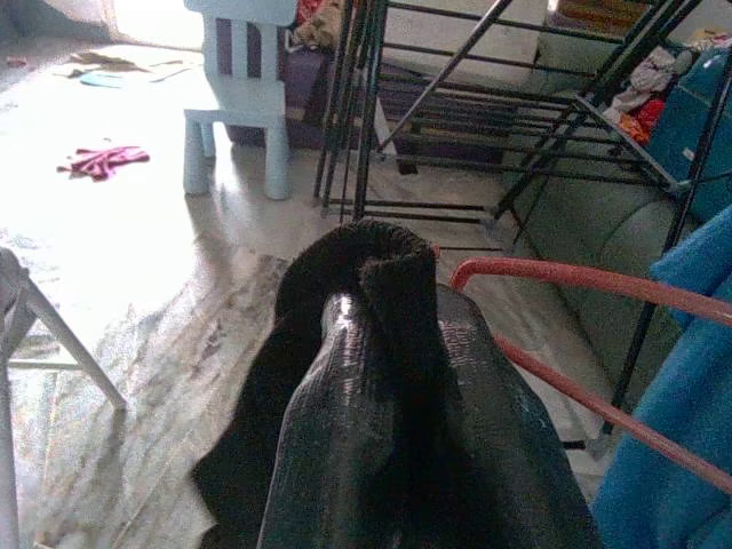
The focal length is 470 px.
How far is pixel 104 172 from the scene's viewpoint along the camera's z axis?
144.6cm

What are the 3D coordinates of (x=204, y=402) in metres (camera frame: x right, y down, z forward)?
(-0.336, 0.251, 0.931)

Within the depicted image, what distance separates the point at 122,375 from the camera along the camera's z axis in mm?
945

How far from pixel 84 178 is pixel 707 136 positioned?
1568 millimetres

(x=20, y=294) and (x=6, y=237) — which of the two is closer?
(x=20, y=294)

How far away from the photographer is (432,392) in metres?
0.065

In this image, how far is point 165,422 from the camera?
0.888m

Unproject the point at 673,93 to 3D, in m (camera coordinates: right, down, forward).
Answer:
(0.606, -0.370, 0.941)

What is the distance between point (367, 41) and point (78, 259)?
0.889 metres

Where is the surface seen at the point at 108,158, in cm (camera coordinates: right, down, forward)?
(-85.7, -38.2, 150.4)

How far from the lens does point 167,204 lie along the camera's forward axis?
4.537ft

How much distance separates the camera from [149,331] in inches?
40.79

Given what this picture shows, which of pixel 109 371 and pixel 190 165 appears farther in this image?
pixel 190 165

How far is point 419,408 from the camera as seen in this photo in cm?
6.6

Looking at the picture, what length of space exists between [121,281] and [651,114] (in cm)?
141.5

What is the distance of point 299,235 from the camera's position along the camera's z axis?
4.466 feet

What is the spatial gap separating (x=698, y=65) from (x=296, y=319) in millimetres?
1114

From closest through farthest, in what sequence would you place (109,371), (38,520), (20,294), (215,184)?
(20,294), (38,520), (109,371), (215,184)

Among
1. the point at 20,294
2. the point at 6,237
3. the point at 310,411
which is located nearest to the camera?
the point at 310,411

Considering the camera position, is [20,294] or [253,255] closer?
[20,294]

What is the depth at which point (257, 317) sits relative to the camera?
111.0cm

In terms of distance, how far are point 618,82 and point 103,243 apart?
129.7 cm
